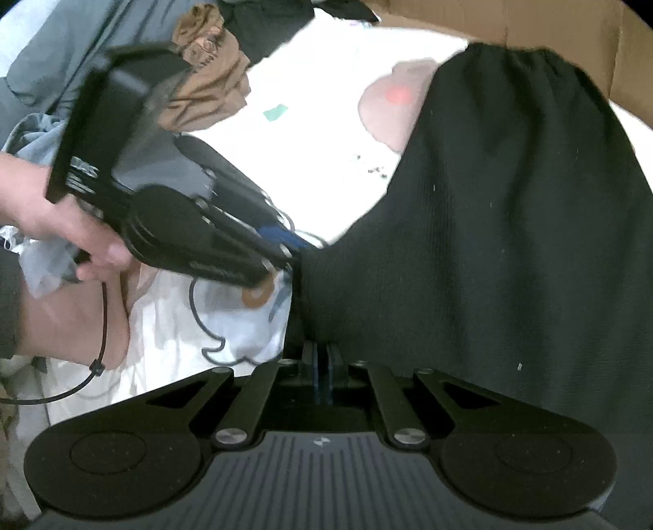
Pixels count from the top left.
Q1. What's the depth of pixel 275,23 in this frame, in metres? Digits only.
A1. 0.386

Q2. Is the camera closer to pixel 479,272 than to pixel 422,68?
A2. yes

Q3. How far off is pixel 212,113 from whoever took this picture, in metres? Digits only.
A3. 0.387

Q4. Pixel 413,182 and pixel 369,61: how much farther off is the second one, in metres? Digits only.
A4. 0.124

